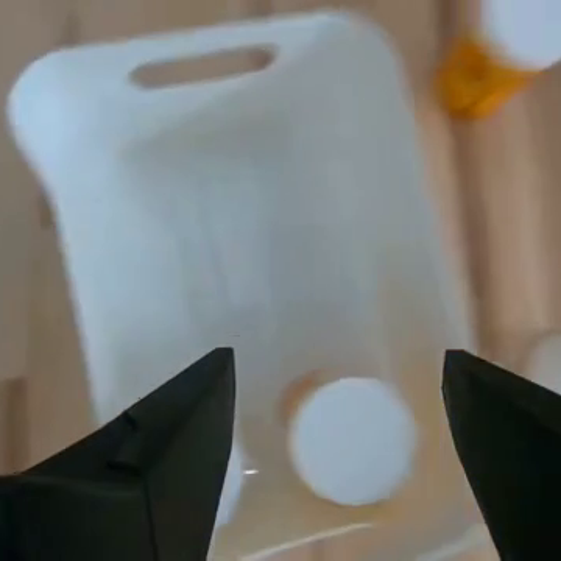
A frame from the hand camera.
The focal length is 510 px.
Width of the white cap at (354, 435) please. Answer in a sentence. I'd say 4.5 cm.
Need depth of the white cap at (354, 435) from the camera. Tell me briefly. Estimated at 17.2 cm.
